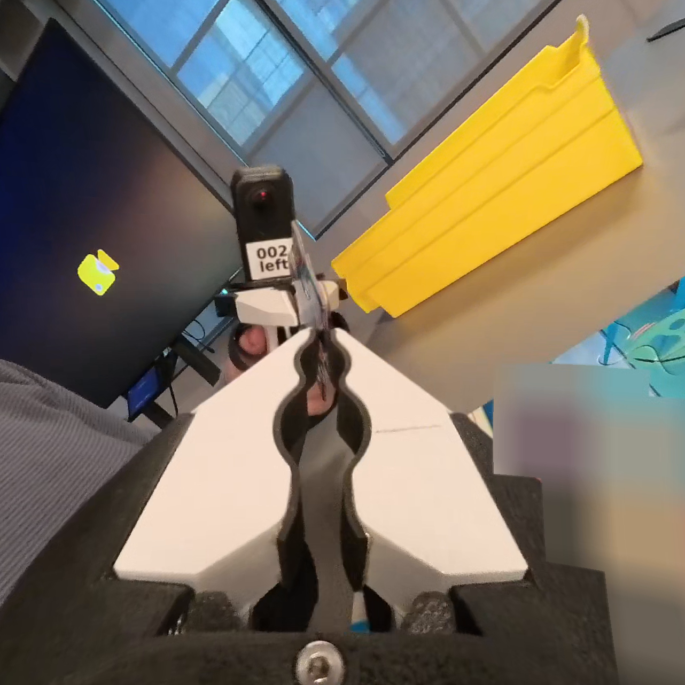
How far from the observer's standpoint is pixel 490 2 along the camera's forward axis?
2655 mm

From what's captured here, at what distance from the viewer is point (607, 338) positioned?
22.7 centimetres

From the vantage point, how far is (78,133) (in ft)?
5.032

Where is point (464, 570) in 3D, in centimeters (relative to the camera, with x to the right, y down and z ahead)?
(1.8, 3.5, 6.3)

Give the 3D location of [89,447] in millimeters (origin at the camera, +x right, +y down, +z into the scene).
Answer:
(-203, 86, 329)

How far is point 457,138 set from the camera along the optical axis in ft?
1.842

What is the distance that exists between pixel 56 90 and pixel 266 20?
1722mm

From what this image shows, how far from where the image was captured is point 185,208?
5.275 feet

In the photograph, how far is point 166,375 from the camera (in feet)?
6.078

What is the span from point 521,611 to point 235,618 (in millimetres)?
39

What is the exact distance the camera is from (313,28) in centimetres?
274.3

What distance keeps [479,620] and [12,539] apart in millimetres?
302

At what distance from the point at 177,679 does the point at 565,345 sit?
251 millimetres

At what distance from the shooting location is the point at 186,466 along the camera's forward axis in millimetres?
80

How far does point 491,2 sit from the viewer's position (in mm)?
2655

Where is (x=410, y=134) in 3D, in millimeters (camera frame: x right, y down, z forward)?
(424, -1309, 2894)
